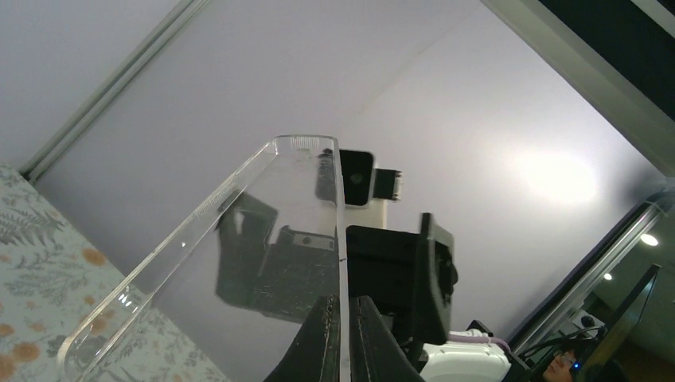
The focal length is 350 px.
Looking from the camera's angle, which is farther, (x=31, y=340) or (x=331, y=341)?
(x=31, y=340)

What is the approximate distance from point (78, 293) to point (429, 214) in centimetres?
65.3

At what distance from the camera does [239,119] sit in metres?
0.752

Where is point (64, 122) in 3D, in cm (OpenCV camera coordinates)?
(-58.7, -14.3, 72.7)

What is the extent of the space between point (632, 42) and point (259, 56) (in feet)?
8.198

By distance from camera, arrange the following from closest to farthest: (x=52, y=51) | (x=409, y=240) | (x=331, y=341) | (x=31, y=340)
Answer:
(x=331, y=341)
(x=409, y=240)
(x=31, y=340)
(x=52, y=51)

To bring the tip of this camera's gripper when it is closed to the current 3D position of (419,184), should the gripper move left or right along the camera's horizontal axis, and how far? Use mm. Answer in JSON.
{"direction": "right", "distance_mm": 172}

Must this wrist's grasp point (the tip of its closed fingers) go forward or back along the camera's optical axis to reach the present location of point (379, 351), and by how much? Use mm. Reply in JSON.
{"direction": "back", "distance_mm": 33}

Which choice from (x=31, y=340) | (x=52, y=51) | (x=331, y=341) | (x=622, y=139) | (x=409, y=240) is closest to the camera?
(x=331, y=341)

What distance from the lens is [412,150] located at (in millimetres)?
749

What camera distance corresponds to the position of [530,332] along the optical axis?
0.707 meters

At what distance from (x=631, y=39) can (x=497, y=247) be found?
7.477 ft

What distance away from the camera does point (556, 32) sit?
84.97 inches

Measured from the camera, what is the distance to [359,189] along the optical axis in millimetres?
256

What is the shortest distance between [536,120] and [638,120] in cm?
203.1

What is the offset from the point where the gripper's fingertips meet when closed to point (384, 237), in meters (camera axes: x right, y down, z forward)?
(0.028, -0.003, 0.135)

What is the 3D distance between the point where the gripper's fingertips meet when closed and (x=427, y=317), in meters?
0.093

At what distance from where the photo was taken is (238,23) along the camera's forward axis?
75.3 centimetres

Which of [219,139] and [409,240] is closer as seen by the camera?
[409,240]

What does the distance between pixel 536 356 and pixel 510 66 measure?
1.962 ft

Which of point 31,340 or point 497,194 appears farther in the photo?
point 497,194

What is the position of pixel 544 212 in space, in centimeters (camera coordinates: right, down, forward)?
(44.6, 5.0, 74.1)

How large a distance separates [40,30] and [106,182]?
1.017 feet

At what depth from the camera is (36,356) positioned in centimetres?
44.1

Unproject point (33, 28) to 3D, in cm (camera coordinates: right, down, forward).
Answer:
(-49.3, -26.1, 55.2)

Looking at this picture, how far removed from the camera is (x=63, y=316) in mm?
515

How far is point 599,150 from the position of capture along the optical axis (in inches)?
29.12
